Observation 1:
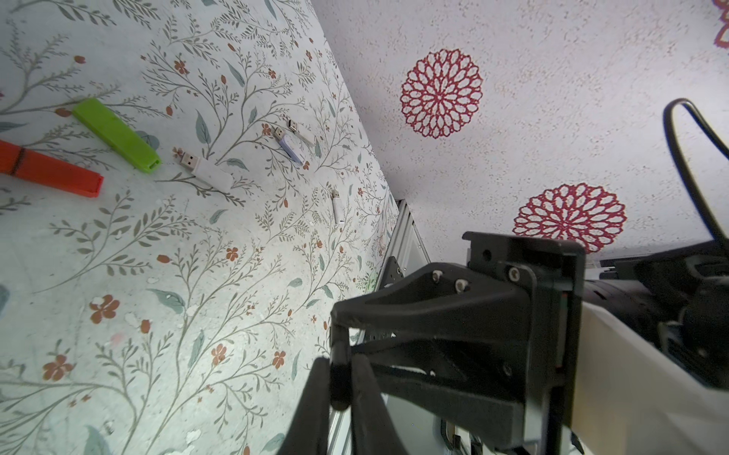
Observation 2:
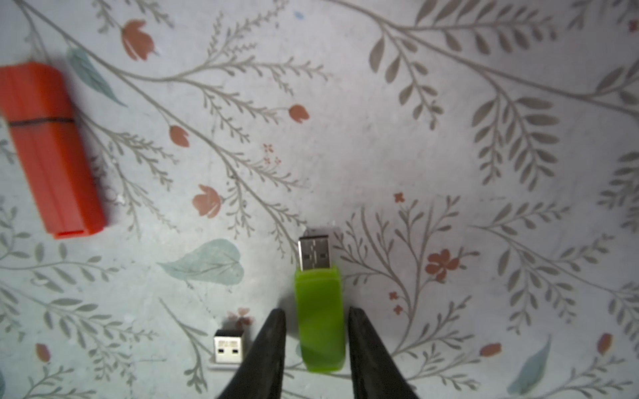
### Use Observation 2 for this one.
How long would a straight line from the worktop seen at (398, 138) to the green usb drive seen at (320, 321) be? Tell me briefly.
Around 2.8 inches.

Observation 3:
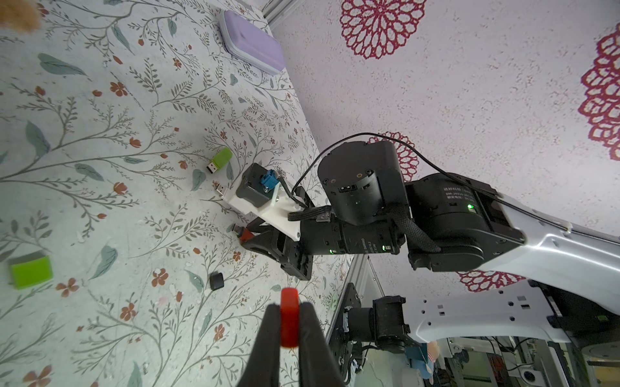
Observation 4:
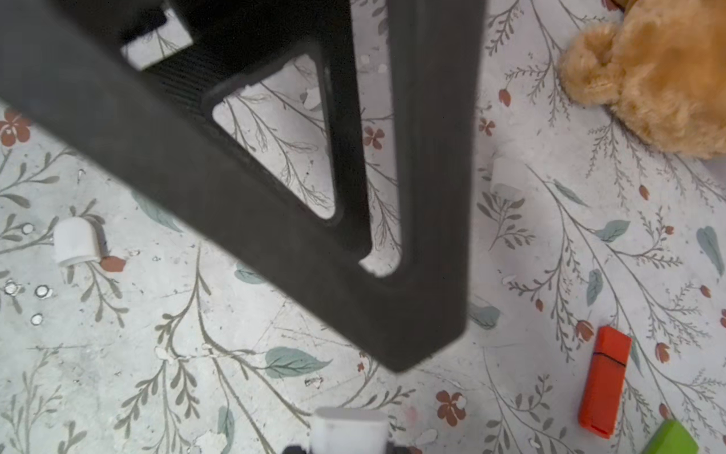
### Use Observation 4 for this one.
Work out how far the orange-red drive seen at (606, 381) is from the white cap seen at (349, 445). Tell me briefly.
The distance is about 7.3 inches.

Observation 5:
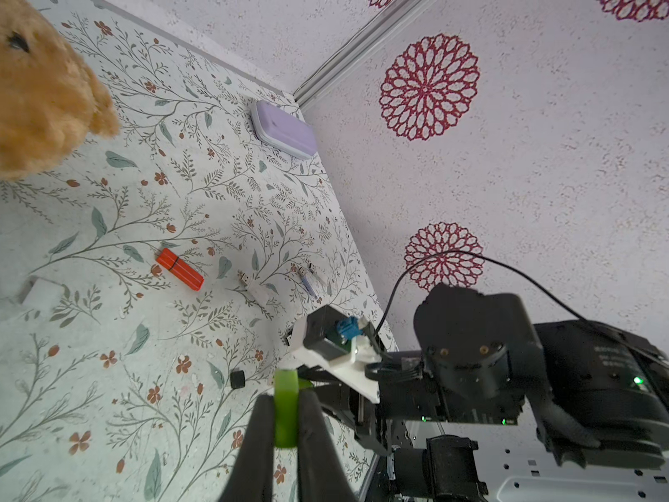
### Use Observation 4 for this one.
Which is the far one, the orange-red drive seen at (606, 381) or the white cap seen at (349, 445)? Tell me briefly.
The orange-red drive is the farther one.

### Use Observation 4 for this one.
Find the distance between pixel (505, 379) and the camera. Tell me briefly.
Pixel (505, 379) sits about 8.2 inches away.

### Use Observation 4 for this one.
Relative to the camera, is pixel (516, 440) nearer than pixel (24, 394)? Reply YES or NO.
NO

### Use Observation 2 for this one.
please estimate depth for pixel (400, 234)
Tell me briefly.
It's about 3.5 inches away.

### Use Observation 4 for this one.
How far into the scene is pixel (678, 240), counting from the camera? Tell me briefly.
10.3 inches or so.

